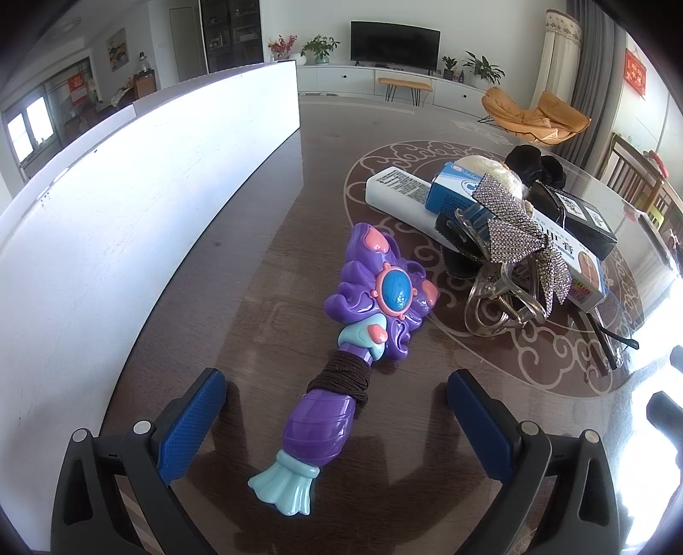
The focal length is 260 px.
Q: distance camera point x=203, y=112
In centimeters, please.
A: 12.7 cm
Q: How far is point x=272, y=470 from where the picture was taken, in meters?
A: 0.074 m
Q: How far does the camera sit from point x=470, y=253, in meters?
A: 0.128 m
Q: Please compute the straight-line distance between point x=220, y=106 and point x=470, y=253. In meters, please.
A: 0.195 m
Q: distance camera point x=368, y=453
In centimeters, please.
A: 9.5 cm
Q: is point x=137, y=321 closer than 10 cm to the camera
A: no
